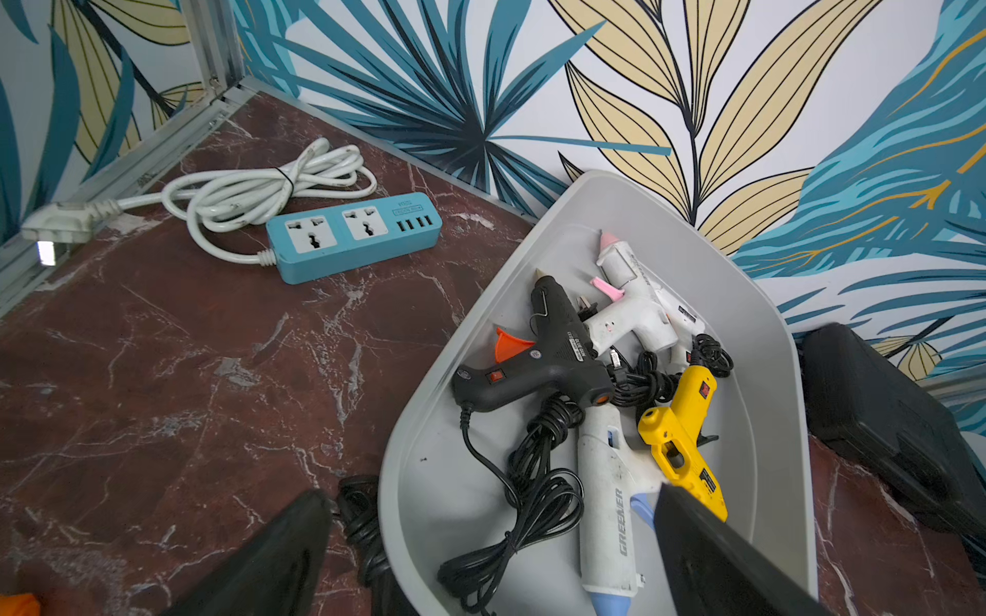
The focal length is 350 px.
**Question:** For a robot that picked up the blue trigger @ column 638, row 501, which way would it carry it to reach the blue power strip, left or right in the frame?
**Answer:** Left

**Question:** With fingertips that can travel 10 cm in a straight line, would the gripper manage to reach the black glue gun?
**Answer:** No

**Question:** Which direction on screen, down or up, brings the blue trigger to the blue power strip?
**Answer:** Up

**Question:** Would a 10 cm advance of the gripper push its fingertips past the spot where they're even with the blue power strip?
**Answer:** No

